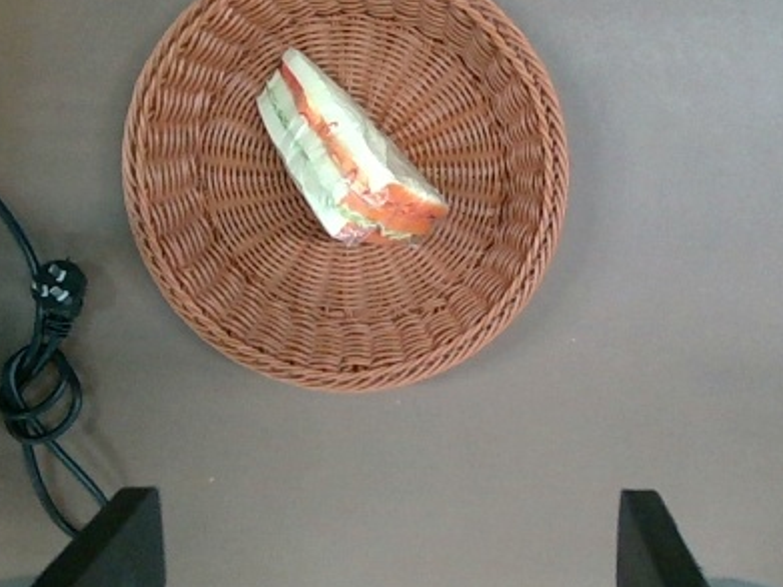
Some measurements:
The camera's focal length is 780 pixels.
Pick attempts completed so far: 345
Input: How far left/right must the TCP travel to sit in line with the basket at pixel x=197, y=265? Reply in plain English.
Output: It's 16.4 centimeters to the left.
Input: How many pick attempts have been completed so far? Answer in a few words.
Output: 345 pick attempts
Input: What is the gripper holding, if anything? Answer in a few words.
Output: nothing
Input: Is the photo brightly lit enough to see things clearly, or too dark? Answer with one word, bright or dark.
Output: bright
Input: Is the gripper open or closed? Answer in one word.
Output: open
